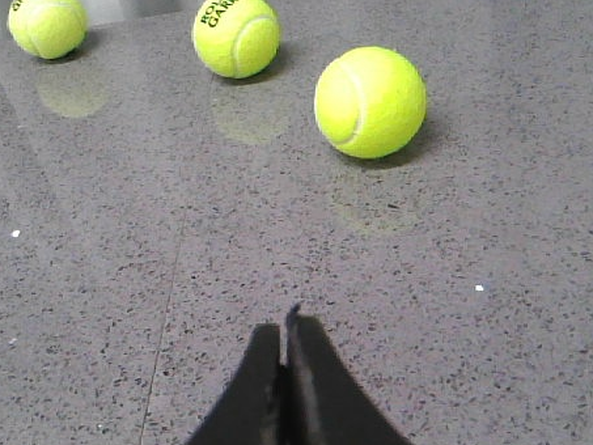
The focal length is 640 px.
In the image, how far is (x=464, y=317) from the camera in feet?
0.98

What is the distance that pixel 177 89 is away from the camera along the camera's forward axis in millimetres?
516

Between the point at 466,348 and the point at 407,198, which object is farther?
the point at 407,198

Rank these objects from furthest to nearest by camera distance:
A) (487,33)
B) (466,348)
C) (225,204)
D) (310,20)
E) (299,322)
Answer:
(310,20), (487,33), (225,204), (466,348), (299,322)

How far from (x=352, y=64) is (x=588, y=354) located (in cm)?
19.4

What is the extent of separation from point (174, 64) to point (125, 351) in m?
0.31

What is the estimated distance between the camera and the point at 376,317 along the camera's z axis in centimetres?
30.4

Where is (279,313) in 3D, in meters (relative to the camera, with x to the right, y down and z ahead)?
(-0.008, 0.044, 0.315)

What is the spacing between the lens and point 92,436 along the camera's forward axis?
0.911ft

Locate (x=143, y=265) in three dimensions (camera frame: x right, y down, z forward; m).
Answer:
(-0.085, 0.024, 0.356)

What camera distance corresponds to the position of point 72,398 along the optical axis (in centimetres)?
29.4

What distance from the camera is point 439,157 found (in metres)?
0.39

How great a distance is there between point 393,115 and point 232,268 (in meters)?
0.12

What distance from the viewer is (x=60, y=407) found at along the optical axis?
0.29 m

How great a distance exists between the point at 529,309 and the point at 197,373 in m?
0.15

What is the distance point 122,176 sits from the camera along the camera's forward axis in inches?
16.91

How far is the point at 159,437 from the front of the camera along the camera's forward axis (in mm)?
273

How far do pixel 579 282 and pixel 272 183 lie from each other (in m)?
0.18

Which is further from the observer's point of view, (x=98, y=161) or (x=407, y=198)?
(x=98, y=161)

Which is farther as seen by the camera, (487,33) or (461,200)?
(487,33)

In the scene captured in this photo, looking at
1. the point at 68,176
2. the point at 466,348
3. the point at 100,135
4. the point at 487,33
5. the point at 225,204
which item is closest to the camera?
the point at 466,348

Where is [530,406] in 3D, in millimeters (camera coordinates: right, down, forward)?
(91, 72, 260)

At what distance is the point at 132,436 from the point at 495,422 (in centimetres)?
14.7
